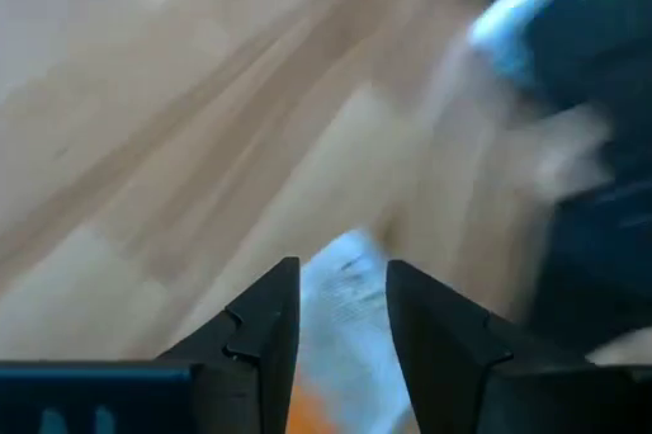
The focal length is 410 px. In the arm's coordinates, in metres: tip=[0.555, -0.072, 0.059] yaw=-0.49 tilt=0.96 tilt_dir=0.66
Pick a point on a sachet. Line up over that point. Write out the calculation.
Sachet: at (341, 310)
Going straight down, the gripper lands at: (283, 313)
Offset right in the image: about 0.024 m
Offset up in the image: about 0.005 m
Image right, in the arm's axes = (cos(yaw), sin(yaw)) = (cos(-0.49), sin(-0.49)) = (0.882, -0.471)
Image up, in the arm's axes = (-sin(yaw), cos(yaw)) = (0.471, 0.882)
Move = offset right * image right + offset up * image up = 0.024 * (0.882, -0.471) + 0.005 * (0.471, 0.882) = (0.024, -0.007) m
Goal = tip + move = (0.555, -0.072) + (0.024, -0.007) = (0.579, -0.079) m
Length of the move = sqrt(0.024^2 + (-0.007)^2) = 0.025 m
Lined up before the move (within 0.02 m)? 0.025 >= 0.02, so no
